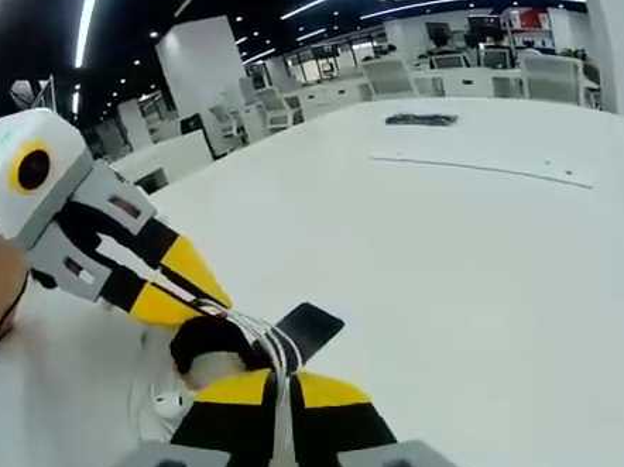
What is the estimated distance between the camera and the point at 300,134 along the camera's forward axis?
29.07 inches

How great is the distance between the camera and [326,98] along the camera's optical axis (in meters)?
2.970

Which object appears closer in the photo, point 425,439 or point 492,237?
point 425,439

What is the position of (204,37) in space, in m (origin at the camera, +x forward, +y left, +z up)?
(4.190, 1.805, 3.526)

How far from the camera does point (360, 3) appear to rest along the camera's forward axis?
4.658 metres

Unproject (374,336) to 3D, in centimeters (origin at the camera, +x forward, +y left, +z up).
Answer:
(16.4, -3.8, -6.0)

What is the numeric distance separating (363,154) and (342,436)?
1.450ft

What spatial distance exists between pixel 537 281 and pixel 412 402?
0.395ft

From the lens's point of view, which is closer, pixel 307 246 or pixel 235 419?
pixel 235 419

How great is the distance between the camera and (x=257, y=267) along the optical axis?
0.258 m

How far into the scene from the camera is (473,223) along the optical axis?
0.233m

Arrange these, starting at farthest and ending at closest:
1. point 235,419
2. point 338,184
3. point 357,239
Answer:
point 338,184
point 357,239
point 235,419

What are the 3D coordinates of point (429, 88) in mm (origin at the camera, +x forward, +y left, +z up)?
(2278, -1069, 1291)

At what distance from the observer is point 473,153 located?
0.370 m

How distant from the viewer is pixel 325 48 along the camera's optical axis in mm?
5245

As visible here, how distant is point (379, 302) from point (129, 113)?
6.267m

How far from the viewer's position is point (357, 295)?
0.648 ft

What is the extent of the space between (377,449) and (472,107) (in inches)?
30.98

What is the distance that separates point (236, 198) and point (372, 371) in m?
0.347

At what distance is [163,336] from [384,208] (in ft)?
0.772

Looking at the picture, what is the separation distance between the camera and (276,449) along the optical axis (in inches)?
4.36

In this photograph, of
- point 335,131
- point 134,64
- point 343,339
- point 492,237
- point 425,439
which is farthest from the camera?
point 134,64

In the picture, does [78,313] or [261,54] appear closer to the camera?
[78,313]
